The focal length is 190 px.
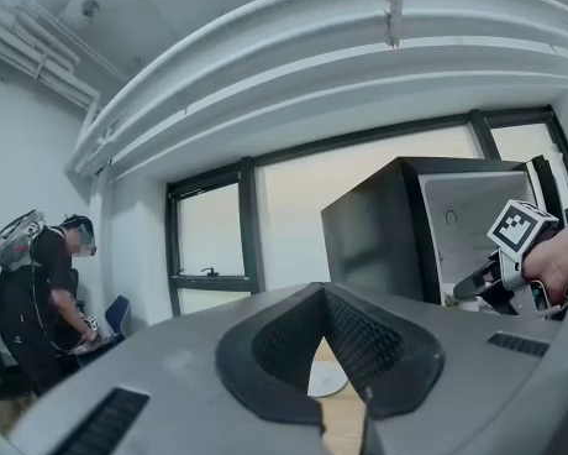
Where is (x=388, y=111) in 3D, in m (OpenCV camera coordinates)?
(0.580, -0.648, 0.819)

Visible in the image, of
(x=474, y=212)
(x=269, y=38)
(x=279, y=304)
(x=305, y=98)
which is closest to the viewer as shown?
(x=279, y=304)

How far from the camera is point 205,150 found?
1183mm

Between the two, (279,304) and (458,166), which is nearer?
(279,304)

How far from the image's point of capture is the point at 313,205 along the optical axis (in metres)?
1.19

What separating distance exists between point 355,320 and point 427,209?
0.15 m

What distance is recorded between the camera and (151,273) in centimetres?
147.0

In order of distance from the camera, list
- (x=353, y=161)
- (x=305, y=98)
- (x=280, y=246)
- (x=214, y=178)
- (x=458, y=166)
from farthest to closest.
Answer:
(x=214, y=178)
(x=280, y=246)
(x=353, y=161)
(x=305, y=98)
(x=458, y=166)

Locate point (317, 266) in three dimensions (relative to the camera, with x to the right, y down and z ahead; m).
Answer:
(0.207, 0.248, 1.166)

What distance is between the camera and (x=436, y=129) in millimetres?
856

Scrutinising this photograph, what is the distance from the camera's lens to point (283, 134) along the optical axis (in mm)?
1047

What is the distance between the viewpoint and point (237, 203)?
138.9cm

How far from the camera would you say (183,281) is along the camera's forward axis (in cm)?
157.0

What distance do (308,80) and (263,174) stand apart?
71.3cm

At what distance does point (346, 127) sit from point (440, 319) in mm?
1178

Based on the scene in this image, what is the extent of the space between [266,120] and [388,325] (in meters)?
1.15

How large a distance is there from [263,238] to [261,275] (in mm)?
250

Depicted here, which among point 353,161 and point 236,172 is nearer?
point 353,161

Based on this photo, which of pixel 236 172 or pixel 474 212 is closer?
pixel 474 212

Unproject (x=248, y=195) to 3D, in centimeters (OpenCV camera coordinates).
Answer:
(-24.9, -21.5, 130.3)

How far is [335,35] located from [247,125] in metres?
0.70

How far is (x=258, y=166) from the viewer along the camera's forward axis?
1348mm

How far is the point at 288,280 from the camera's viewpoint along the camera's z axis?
1.24m
